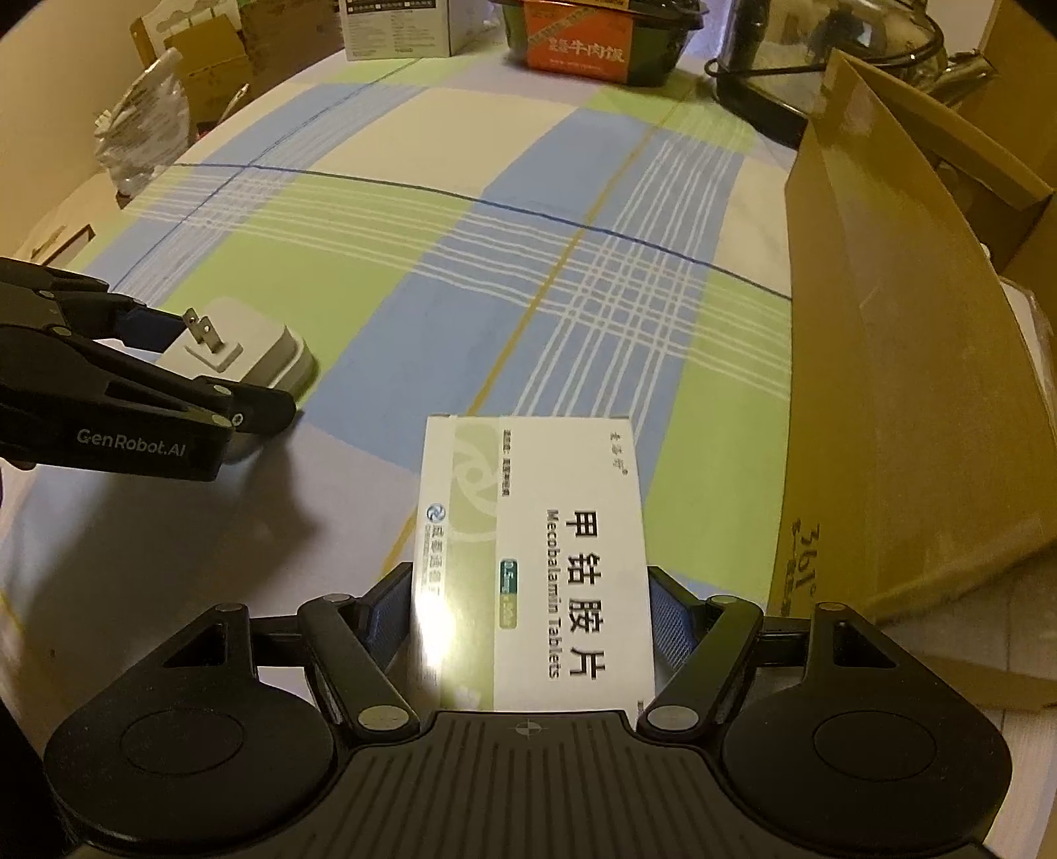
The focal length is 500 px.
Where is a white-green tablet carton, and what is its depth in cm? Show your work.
Location: (530, 600)
Opposite edges: (414, 566), (646, 571)
Span in the image = √((646 - 414)² + (571 - 566)²) = 232 px
Actual span ≈ 6.3 cm
Depth = focal length · actual span / span in the image = 500 · 6.3 / 232 = 13.6 cm
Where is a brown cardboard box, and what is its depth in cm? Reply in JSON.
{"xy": [923, 457], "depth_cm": 9.0}
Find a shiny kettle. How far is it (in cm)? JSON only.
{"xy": [768, 67], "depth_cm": 29.7}
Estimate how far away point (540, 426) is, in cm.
15.0
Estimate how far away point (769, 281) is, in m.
0.248
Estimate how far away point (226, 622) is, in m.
0.073
